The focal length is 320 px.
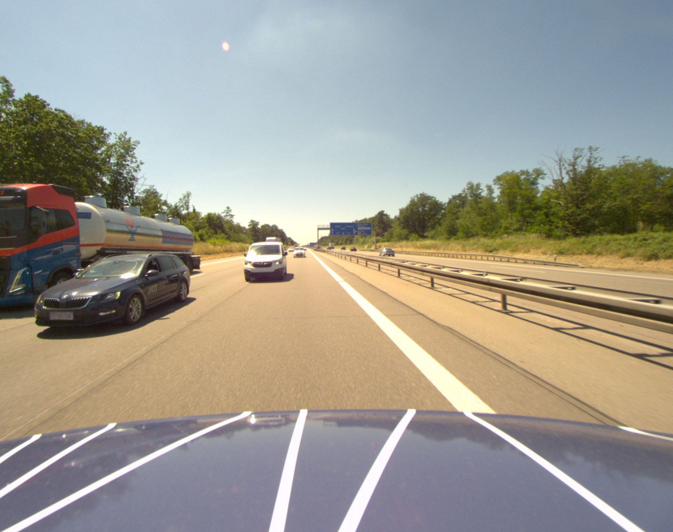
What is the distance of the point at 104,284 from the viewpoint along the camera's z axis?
21.2 feet

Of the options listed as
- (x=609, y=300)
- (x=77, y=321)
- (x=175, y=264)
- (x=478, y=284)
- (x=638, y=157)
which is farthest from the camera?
(x=638, y=157)

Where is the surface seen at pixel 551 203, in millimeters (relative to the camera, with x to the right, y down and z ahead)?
(40470, -12185, 65773)

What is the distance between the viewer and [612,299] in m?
10.7

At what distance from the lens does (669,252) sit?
81.2 ft

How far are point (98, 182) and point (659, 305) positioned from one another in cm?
4376

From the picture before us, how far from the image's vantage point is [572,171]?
180 ft

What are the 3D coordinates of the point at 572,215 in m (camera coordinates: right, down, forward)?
(37.40, -8.31, 55.78)

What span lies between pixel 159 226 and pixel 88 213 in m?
4.93

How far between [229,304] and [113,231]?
6.78 metres

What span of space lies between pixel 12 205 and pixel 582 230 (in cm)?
6667

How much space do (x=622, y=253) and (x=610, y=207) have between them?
3039 centimetres

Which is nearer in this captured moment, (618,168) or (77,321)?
(77,321)

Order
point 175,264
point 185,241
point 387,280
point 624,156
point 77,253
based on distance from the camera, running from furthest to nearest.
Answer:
point 624,156 > point 185,241 > point 387,280 > point 77,253 > point 175,264

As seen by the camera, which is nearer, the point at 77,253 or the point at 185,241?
the point at 77,253

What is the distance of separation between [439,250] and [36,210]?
60157 mm

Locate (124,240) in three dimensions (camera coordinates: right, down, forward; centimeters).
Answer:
(-905, -108, 1253)

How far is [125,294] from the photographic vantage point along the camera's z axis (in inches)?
240

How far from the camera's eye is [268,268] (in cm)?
1369

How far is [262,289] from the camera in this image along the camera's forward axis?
1207 cm

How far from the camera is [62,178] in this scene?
92.5ft

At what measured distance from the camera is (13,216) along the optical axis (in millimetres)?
8911

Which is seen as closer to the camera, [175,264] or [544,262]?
[175,264]
